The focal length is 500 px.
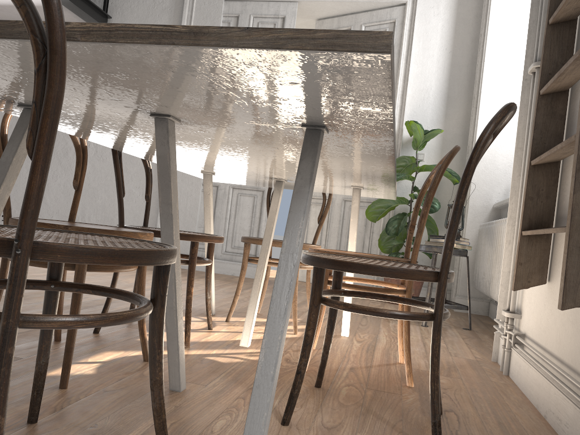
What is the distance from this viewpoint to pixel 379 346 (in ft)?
8.06

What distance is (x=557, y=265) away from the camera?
5.72 feet

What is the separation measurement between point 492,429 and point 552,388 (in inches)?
11.0

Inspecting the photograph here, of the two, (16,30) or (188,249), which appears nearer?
(16,30)

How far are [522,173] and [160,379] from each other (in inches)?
74.0

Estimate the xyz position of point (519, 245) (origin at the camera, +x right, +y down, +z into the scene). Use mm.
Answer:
(837, 87, 1834)

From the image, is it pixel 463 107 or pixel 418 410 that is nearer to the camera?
pixel 418 410

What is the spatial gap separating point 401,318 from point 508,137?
3.48m

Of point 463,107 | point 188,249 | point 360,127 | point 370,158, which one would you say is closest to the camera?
point 360,127

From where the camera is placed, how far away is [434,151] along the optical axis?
4704mm

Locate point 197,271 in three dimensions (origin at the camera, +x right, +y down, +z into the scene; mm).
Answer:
(-936, 497, 5079)

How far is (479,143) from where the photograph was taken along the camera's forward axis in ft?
3.98

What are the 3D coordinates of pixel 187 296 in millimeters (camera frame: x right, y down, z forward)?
(-415, 303, 2040)

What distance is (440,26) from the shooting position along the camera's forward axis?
474cm

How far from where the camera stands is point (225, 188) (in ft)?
16.9

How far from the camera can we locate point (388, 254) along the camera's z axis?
15.1 feet

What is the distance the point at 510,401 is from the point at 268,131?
1.31m

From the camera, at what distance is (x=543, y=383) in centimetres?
169

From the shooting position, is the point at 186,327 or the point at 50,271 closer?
the point at 50,271

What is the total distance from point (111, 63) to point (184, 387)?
101cm

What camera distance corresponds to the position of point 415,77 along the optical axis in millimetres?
4768

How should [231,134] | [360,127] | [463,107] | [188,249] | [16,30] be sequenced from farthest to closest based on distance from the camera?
[188,249] > [463,107] > [231,134] > [360,127] > [16,30]

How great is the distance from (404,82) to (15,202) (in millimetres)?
4396
